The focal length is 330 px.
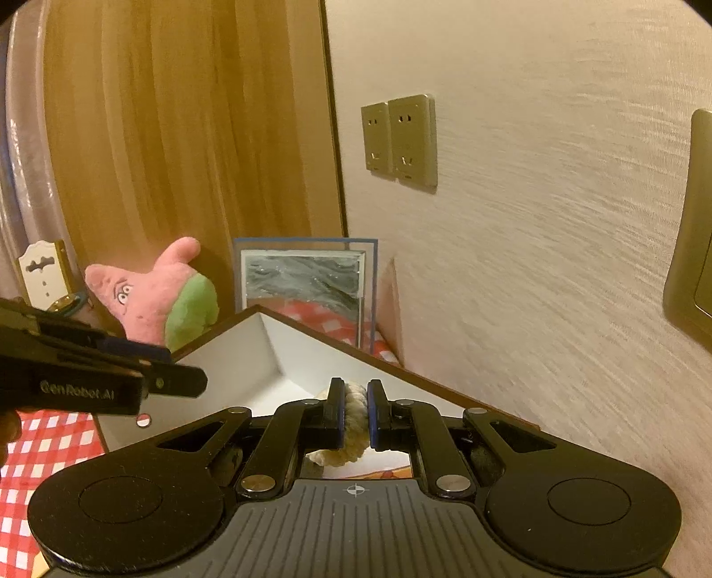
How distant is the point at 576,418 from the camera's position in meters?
0.163

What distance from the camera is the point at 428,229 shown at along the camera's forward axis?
30.9 cm

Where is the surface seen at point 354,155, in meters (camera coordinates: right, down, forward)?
(-0.001, -0.226, 0.456)

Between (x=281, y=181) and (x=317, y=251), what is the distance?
0.591ft

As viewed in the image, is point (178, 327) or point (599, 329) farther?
point (178, 327)

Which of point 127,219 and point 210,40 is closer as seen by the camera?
point 210,40

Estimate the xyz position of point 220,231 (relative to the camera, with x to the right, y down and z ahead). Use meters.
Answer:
(-0.225, -0.129, 0.513)

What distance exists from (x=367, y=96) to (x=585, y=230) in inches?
12.81

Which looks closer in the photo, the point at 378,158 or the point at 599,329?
the point at 599,329

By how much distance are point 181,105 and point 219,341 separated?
36.9 cm

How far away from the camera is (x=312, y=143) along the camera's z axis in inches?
19.40

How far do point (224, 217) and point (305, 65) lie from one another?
0.286 m

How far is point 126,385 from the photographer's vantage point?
10.8 centimetres

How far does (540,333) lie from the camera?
18.9cm

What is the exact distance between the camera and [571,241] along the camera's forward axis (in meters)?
0.149

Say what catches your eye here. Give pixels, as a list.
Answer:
- fluffy cream ring [352, 418]

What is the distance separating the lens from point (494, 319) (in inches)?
9.40

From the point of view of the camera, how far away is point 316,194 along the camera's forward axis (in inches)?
21.17
